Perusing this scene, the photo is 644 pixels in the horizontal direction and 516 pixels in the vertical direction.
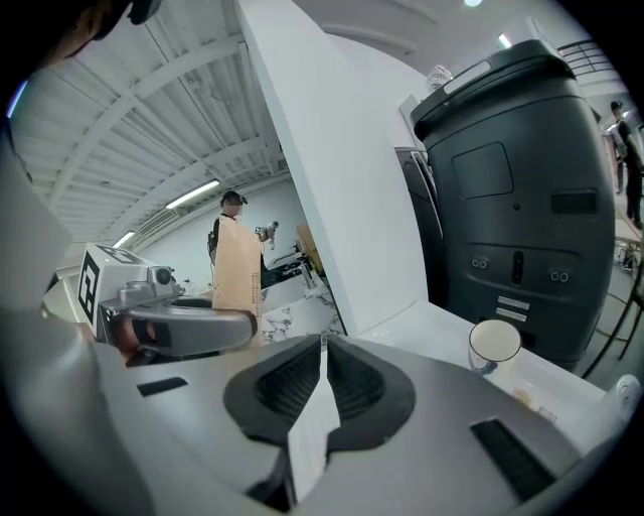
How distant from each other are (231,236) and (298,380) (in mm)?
108

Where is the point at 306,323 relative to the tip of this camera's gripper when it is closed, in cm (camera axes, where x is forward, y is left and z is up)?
(55.0, 7.5, -23.7)

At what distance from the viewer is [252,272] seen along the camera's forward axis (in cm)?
11.0

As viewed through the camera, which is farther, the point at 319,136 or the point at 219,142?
the point at 219,142

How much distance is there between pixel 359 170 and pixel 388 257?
0.679 feet

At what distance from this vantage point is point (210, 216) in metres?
3.069

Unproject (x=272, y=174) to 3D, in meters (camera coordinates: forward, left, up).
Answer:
(3.080, 1.178, 1.897)

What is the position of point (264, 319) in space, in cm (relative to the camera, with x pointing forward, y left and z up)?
(60.8, 26.1, -26.5)

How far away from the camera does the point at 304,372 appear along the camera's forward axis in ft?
0.268

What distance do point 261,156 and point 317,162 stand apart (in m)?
3.028

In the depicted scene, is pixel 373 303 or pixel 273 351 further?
pixel 373 303

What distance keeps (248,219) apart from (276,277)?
2406 millimetres

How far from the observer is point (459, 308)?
0.435 metres

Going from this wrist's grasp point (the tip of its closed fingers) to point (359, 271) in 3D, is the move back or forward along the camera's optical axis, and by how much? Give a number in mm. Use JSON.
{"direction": "forward", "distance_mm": 225}

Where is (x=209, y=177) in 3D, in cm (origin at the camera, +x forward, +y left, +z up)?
(227.7, 217.0, 153.5)

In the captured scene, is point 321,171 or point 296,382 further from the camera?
point 321,171

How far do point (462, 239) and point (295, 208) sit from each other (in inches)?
129.38

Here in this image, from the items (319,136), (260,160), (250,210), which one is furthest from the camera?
(250,210)

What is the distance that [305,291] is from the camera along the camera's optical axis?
85.0cm

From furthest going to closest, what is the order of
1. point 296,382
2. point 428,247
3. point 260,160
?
point 260,160 > point 428,247 > point 296,382

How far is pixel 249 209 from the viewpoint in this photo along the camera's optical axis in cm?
314.6

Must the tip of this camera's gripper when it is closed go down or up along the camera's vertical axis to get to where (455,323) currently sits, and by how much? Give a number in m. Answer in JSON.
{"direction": "down", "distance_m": 0.087}

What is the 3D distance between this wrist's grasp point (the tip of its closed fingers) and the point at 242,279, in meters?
0.067

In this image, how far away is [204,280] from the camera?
320.7 centimetres

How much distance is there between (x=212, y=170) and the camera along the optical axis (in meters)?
2.122

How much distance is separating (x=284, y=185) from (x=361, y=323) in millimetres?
3541

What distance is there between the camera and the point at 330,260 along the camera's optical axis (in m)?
0.351
